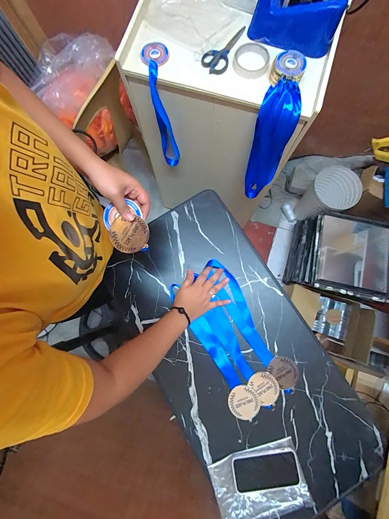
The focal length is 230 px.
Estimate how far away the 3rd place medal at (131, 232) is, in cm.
44.3
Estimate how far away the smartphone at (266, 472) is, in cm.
51.3
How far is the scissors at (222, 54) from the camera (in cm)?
58.9
